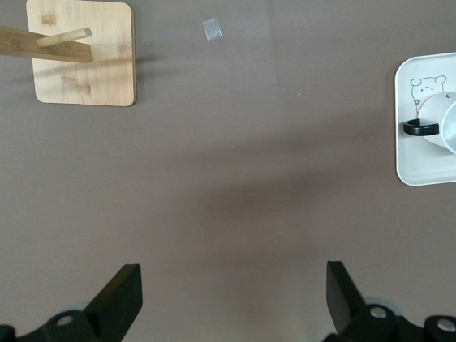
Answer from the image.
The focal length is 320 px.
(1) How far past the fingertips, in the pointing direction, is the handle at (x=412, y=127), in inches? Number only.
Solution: 12.4
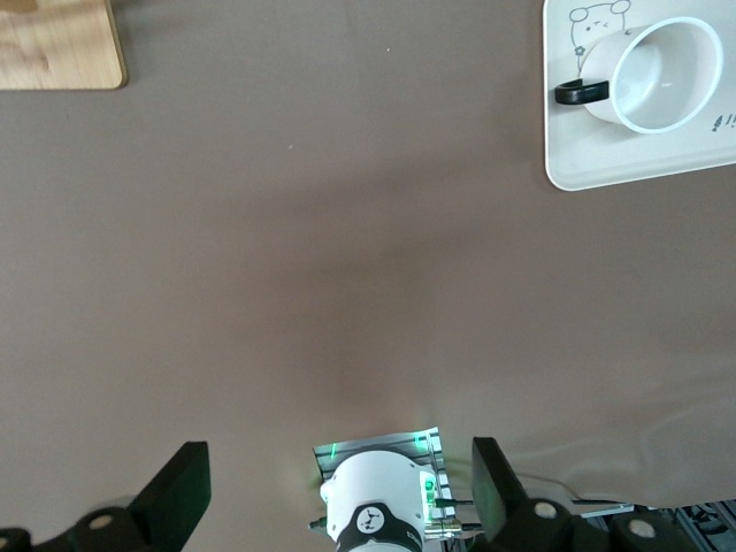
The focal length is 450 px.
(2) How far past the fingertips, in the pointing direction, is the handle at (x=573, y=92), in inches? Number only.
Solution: 10.5
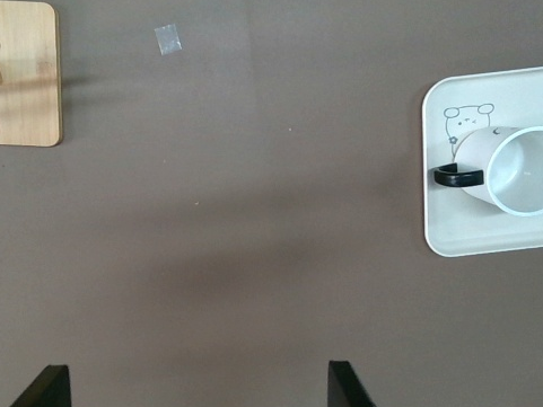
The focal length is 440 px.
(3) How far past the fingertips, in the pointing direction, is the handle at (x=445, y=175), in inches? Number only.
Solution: 12.6
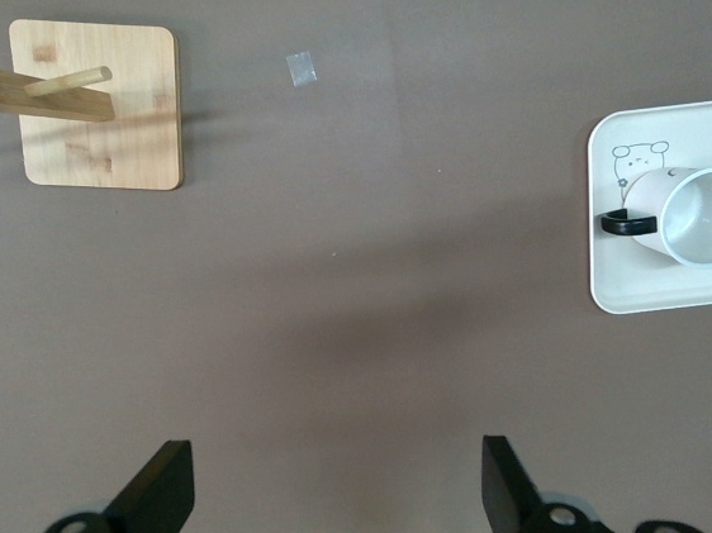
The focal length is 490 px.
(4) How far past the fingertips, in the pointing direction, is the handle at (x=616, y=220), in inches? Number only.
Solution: 12.4
